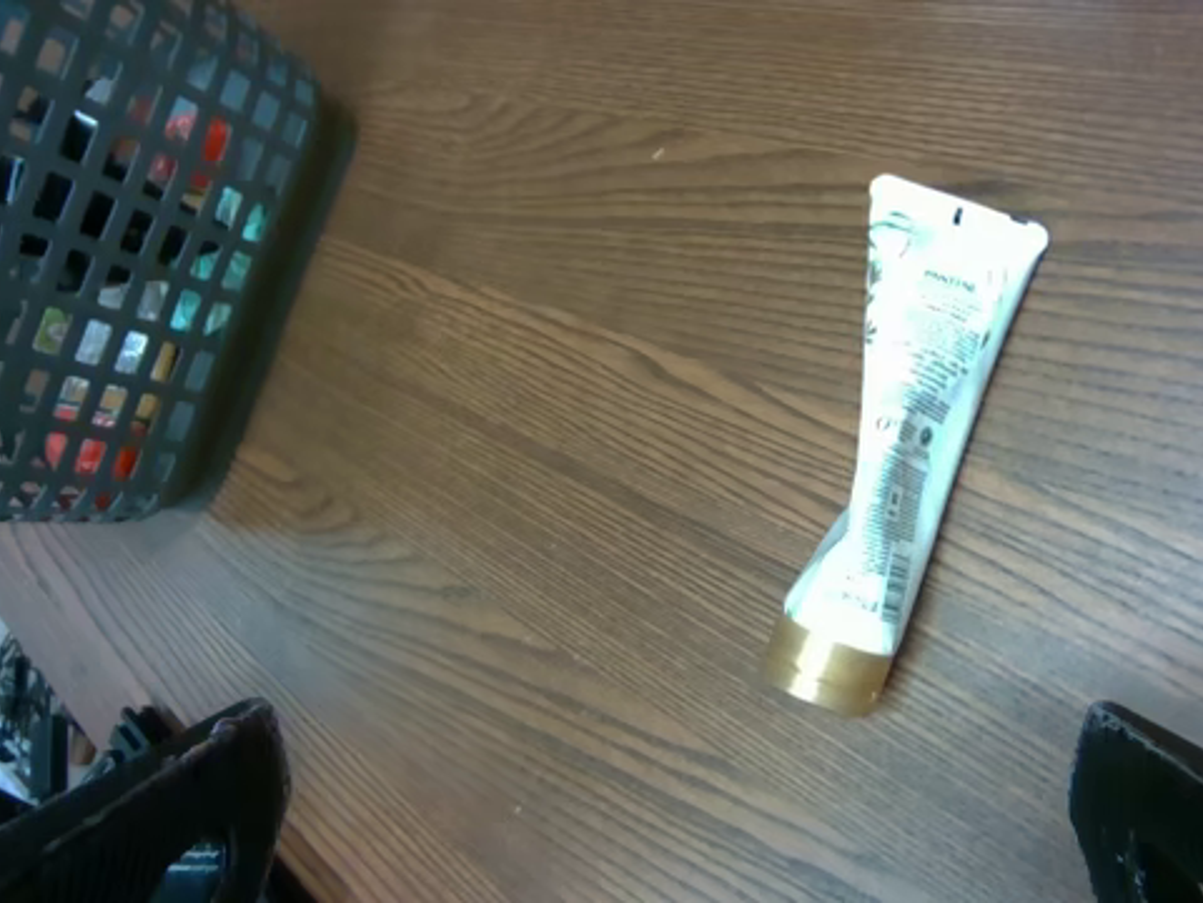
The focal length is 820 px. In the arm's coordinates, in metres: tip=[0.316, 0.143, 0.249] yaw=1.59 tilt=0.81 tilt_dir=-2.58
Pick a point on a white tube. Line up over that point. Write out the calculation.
White tube: at (958, 254)
Where the gripper would land: (989, 678)
Error right in the image ≈ 0.006 m (as if seen from straight overhead; perspective puts the point's pixel left of the landing spot)
Error up in the image ≈ 0.160 m
Image right, in the arm's axes = (cos(yaw), sin(yaw)) = (cos(1.59), sin(1.59)) = (-0.019, 1.000)
Image up, in the arm's axes = (-sin(yaw), cos(yaw)) = (-1.000, -0.019)
Move = error right × image right + error up × image up = 0.006 × (-0.019, 1.000) + 0.160 × (-1.000, -0.019) = (-0.160, 0.003) m
Target = tip + move = (0.316, 0.143) + (-0.160, 0.003) = (0.156, 0.146) m
Length of the move = √((-0.160)² + 0.003²) = 0.160 m
Lined up before the move (within 0.02 m)? 0.160 ≥ 0.02, so no
